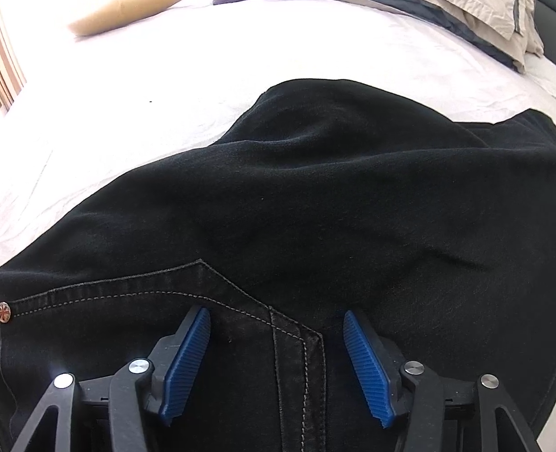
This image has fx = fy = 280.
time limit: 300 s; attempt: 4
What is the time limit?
The time limit is 300 s.

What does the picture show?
It shows black stitched clothing on a white surface, with blue-tipped gripper fingers in front of it.

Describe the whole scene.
A black garment with visible stitching lies loosely spread over a white, sheet-like surface. Two blue-tipped gripper fingers reach in from the bottom edge. Other items, including a tan one at the top left and beige and dark fabric at the top right, are partly visible.

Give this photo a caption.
A two-fingered gripper with blue tips hovers over a black garment on a white sheet.

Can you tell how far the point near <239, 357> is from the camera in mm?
110 mm

